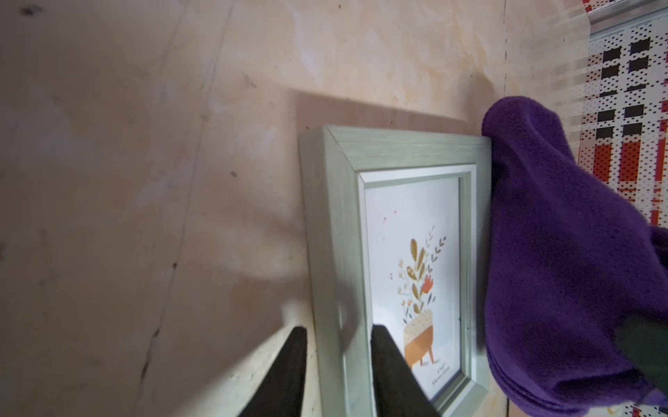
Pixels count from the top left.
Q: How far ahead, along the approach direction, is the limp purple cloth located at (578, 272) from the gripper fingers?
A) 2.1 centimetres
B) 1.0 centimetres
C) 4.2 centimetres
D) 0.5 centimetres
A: C
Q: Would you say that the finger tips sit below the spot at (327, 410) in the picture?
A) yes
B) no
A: B
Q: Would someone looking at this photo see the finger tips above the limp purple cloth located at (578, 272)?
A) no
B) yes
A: A
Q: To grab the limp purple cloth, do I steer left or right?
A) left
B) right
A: B
